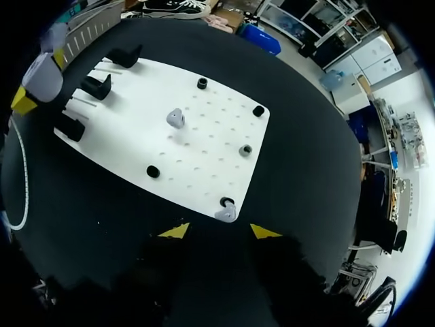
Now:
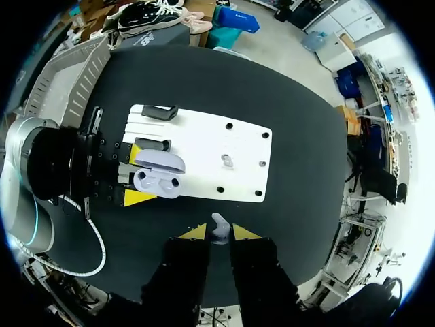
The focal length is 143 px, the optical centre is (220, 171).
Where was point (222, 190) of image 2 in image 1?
[156, 174]
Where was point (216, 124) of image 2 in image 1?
[186, 79]
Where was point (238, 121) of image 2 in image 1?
[221, 85]
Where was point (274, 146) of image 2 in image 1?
[270, 133]
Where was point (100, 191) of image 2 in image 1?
moved
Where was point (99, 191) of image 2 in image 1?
moved
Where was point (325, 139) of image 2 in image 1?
[340, 155]
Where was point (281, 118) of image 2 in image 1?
[286, 105]
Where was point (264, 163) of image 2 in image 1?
[248, 151]
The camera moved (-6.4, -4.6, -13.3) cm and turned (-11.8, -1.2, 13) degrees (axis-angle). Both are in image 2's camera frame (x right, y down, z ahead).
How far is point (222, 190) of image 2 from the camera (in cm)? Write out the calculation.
Same point in image 1: (156, 174)
Lens distortion: small
Without the rotation = (156, 174) rotated by (11.8, 1.2, -13) degrees = (158, 159)
Shift in x = 158 - 222 = -64 px
Pixels from centre = 158 - 220 = -62 px
Depth = (focal length · move right - pixels from centre · move ahead) / shift = (143 · (-6.4) - (-62) · (-13.3)) / (-64) = (-915.2 - 824.6) / (-64) = -1739.8 / (-64) = 27.2 cm
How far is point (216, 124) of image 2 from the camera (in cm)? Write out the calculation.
Same point in image 1: (186, 79)
Lens distortion: too large to triangulate
Estimated depth ≈ 26.4 cm
